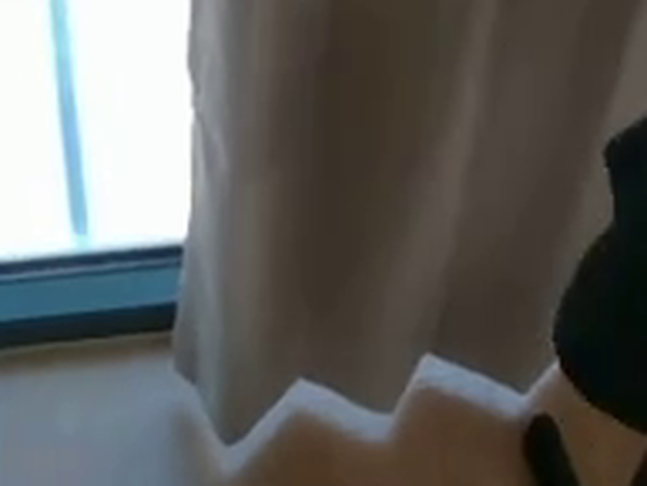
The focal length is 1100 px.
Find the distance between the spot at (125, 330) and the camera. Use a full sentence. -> The estimated depth of the spot at (125, 330) from the camera is 148.4 centimetres.
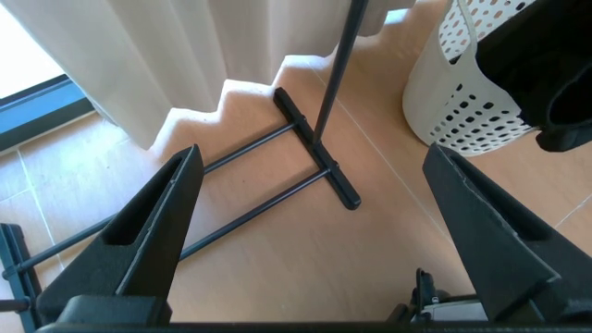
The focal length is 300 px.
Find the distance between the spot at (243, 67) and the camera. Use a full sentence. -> The estimated depth of the spot at (243, 67) from the camera is 83.4 centimetres.
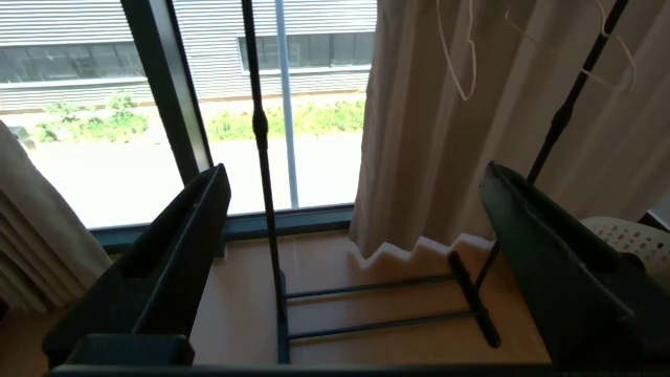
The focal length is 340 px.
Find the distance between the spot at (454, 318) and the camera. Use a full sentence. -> The estimated depth of the spot at (454, 318) from the camera is 126.6 centimetres.
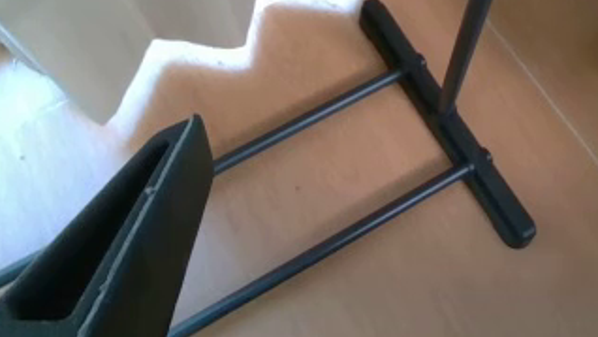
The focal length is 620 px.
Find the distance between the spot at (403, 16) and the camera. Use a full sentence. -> The estimated depth of the spot at (403, 16) from the camera is 90.5 centimetres.
